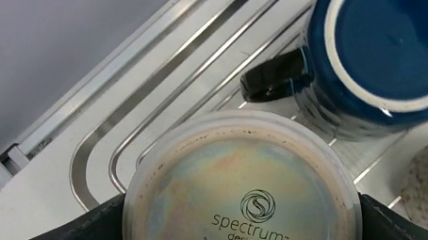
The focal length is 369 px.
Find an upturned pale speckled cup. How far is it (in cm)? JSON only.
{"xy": [241, 224], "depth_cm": 11.8}
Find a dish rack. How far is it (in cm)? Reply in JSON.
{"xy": [153, 133], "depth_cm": 27.6}
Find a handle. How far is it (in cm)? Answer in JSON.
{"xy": [274, 76], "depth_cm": 19.3}
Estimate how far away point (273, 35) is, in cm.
27.9
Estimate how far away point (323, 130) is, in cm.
25.0
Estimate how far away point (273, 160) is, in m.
0.117
